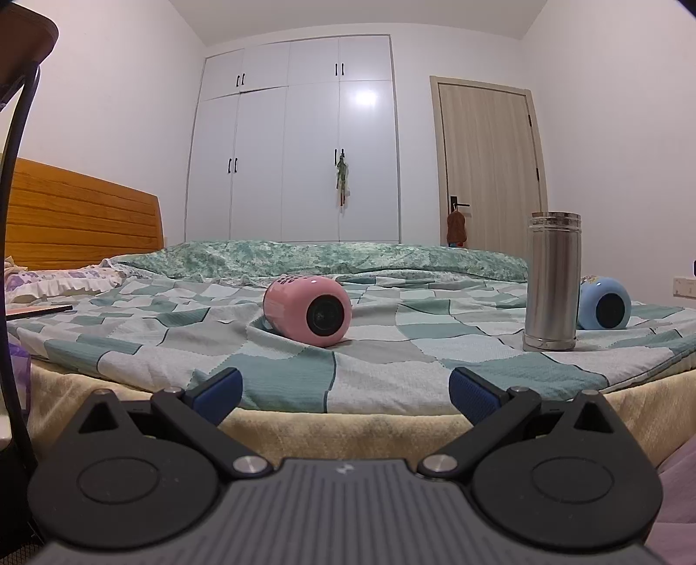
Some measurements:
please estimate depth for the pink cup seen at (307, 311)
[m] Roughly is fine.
Its depth is about 0.3 meters.
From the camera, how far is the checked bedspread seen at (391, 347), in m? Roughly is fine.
0.3 meters, roughly.
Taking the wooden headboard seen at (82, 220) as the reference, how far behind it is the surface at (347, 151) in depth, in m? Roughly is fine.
About 1.0 meters further away.
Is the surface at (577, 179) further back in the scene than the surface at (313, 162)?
nope
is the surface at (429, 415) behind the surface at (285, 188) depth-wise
nope
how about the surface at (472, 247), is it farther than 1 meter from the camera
yep
